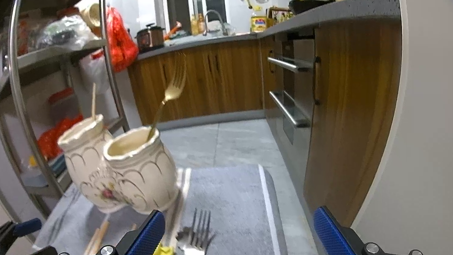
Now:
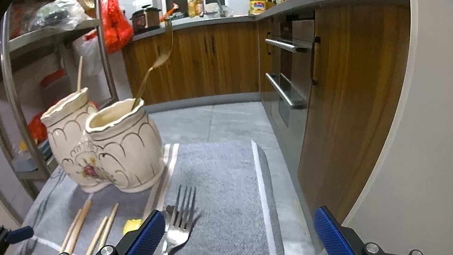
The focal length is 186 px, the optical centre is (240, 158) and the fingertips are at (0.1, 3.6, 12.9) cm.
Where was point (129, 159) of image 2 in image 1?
[148, 185]
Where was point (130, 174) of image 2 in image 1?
[149, 198]
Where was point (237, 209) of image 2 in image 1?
[248, 229]
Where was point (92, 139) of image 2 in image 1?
[111, 166]
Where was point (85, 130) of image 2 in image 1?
[103, 157]
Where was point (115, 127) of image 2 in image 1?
[135, 157]
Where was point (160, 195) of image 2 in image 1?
[176, 217]
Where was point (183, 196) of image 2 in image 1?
[199, 219]
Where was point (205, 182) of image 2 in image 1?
[217, 205]
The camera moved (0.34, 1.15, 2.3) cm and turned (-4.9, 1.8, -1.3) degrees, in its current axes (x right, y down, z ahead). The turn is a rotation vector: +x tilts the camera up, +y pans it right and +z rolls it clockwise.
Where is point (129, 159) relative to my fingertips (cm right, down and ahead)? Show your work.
Match in image 1: (148, 185)
Lens distortion: too large to triangulate
Depth ≈ 17.5 cm
Right of the camera ≈ -11.9 cm
Down from the camera ≈ 0.0 cm
From the fingertips = (right, down, depth) − fingertips = (-11.9, 0.0, 17.5) − (0.1, 3.6, 12.9) = (-12.0, -3.6, 4.6) cm
Would the fingertips close on that exact spot? no
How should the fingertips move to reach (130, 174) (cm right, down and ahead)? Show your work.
Match in image 1: (149, 198)
Lens distortion: too large to triangulate
Depth ≈ 18.3 cm
Right of the camera ≈ -12.3 cm
Down from the camera ≈ 1.7 cm
From the fingertips = (right, down, depth) − fingertips = (-12.3, 1.7, 18.3) − (0.1, 3.6, 12.9) = (-12.4, -1.9, 5.4) cm
Would the fingertips close on that exact spot? no
